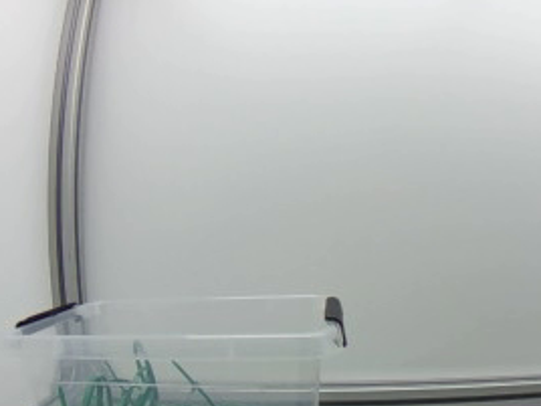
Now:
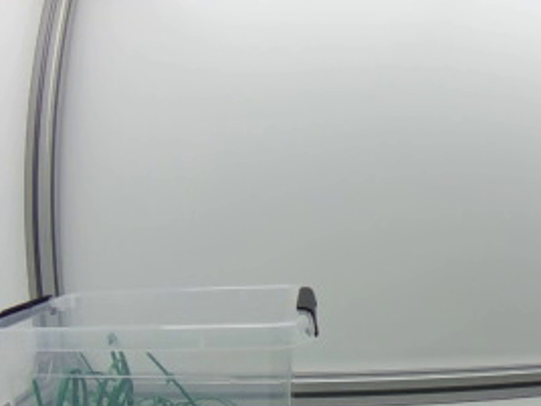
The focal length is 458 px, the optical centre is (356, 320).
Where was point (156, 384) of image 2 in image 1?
[181, 393]
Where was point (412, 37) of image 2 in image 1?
[434, 46]
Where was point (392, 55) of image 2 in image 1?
[415, 64]
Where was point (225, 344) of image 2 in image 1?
[253, 353]
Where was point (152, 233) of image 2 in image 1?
[175, 241]
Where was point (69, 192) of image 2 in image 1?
[92, 199]
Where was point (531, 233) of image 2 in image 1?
out of view
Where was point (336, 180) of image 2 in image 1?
[359, 189]
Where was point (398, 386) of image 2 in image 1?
[421, 395]
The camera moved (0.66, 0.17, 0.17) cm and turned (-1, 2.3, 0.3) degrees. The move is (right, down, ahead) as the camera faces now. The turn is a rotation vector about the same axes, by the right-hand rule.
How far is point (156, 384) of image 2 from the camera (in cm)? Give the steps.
Match in image 1: (181, 393)
Lens distortion: too large to triangulate
Estimated depth ≈ 30.0 cm
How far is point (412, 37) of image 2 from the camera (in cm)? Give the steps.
Match in image 1: (434, 46)
Lens distortion: too large to triangulate
Estimated depth ≈ 54.6 cm
